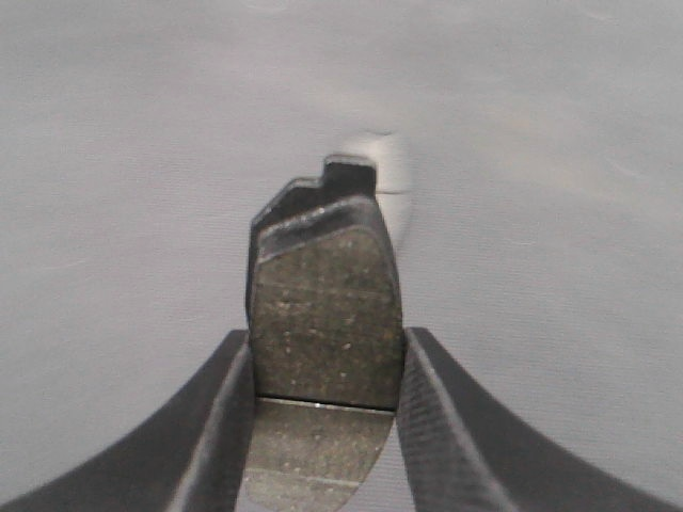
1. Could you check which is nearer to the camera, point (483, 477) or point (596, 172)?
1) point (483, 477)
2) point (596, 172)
1
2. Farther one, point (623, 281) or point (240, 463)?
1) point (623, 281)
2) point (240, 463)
1
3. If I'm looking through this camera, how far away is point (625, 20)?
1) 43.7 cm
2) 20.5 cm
1
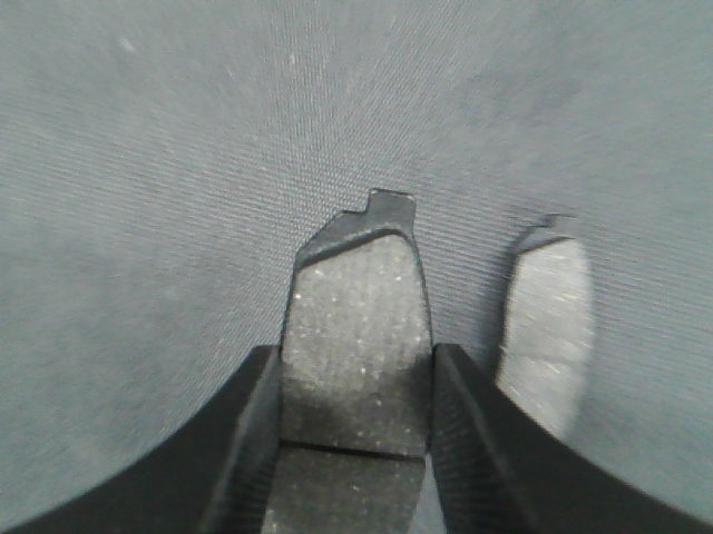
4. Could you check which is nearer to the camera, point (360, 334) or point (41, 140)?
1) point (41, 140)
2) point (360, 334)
2
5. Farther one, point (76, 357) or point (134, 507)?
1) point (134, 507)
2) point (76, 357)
2
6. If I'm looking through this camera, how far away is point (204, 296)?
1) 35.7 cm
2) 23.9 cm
2
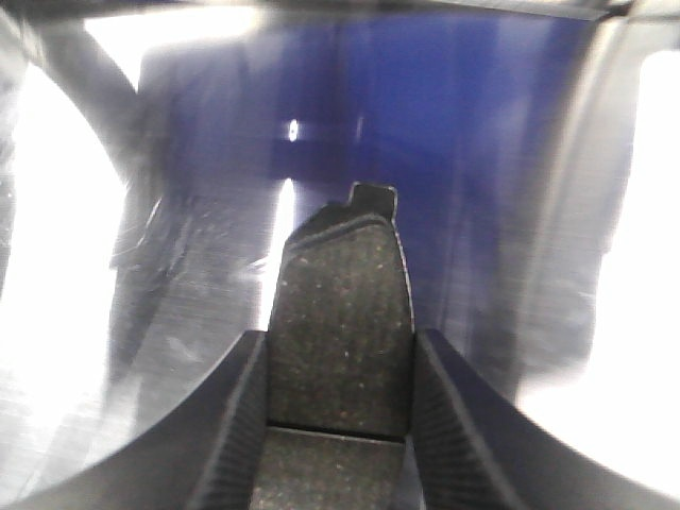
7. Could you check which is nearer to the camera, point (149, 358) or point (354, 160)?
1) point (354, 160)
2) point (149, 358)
2
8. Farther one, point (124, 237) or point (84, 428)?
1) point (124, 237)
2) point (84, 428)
1
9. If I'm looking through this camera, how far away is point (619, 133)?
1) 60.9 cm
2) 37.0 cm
2
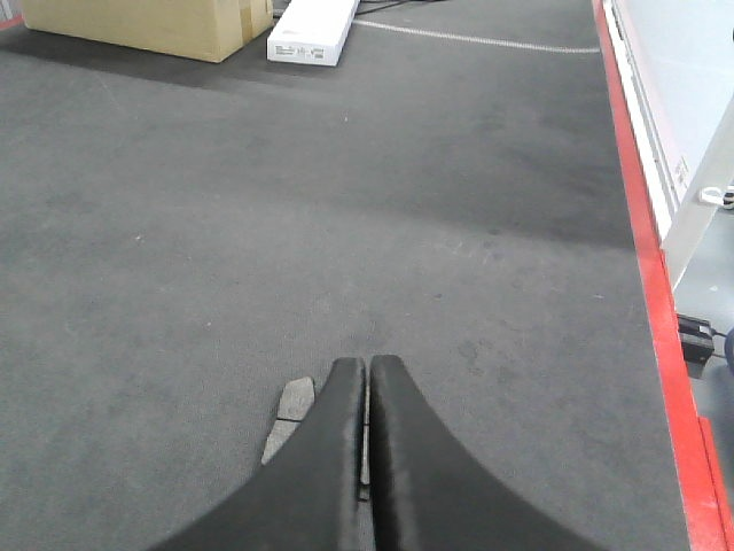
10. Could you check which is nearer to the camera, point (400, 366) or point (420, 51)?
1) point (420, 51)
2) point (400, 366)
2
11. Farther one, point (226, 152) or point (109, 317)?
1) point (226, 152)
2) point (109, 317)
1
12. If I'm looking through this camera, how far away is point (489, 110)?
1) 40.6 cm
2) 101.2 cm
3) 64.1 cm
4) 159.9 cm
2
